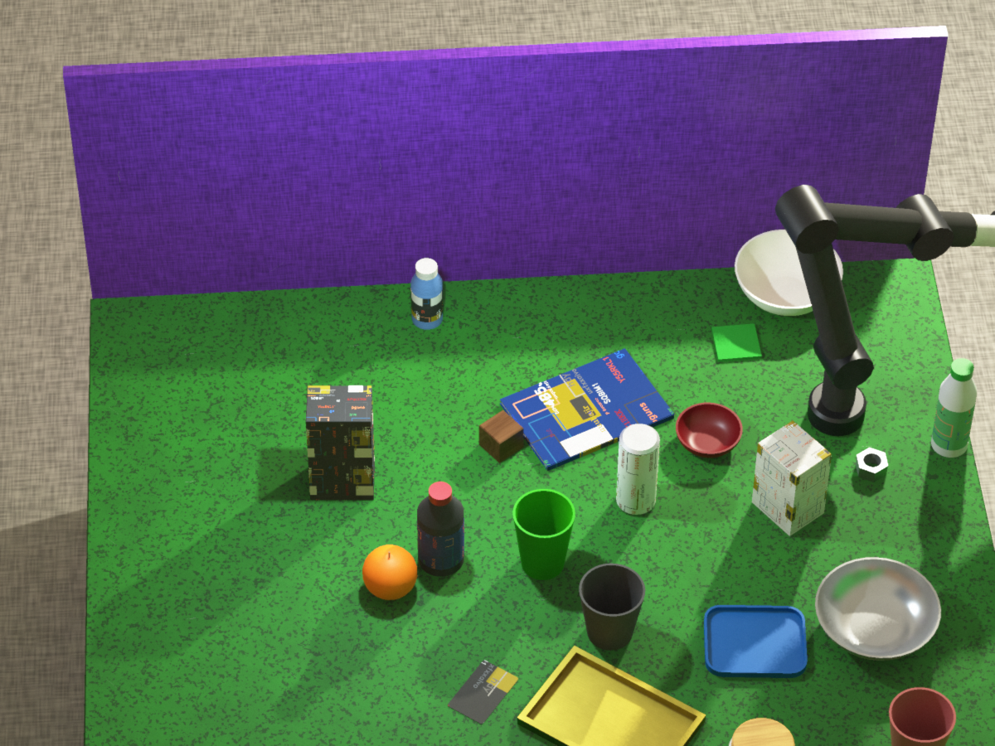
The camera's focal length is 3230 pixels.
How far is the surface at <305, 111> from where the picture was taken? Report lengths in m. Roughly 4.50 m
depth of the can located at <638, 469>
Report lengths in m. Roughly 4.24 m
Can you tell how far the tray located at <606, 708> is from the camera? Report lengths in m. Roughly 4.11 m
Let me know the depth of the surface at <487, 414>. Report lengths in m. Roughly 4.43 m
